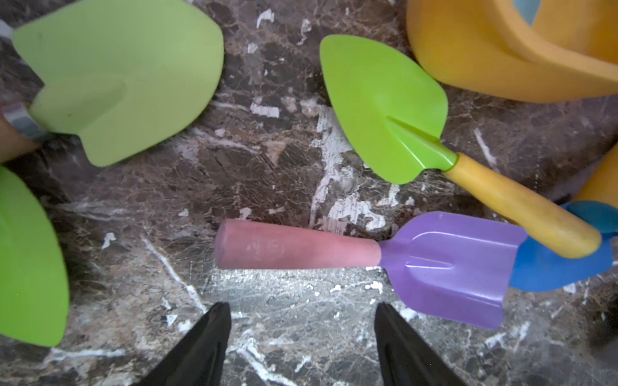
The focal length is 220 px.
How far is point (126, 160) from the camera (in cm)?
12.9
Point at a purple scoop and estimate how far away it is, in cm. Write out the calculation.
Pixel: (447, 260)
Edges: (380, 248), (509, 278)
Size in pixels = √((509 - 380)² + (278 - 248)²) = 132 px
Real size ≈ 9.2 cm
Depth = focal length × real size / size in pixels = 220 × 9.2 / 132 = 15.3 cm
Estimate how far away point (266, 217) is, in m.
0.145
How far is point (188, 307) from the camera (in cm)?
14.4
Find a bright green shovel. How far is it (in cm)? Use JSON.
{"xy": [389, 101], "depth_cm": 14.1}
